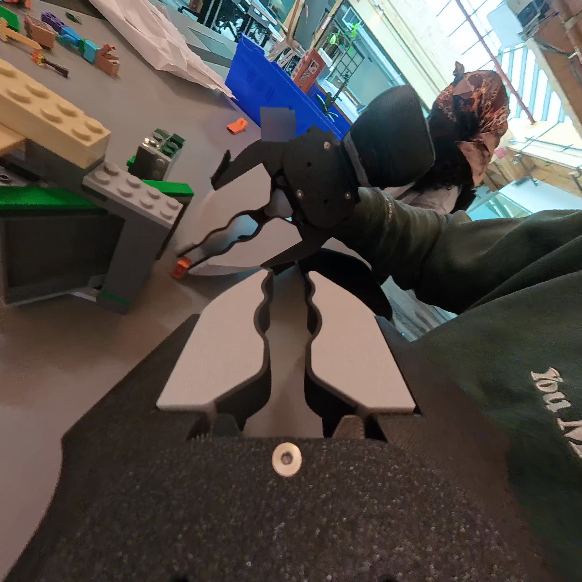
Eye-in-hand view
When the point at (540,136) and the point at (573,417) are compared by camera distance, the farther is the point at (540,136).
The point at (554,431) appears at a camera distance of 0.170 meters.
Between the point at (502,255) and the point at (35,417), the one that comes first in depth is the point at (35,417).
The distance of the point at (35,417) from the point at (573,417) is about 0.315 meters.
The point at (53,130) and the point at (502,255) sit about 0.407 meters from each other.
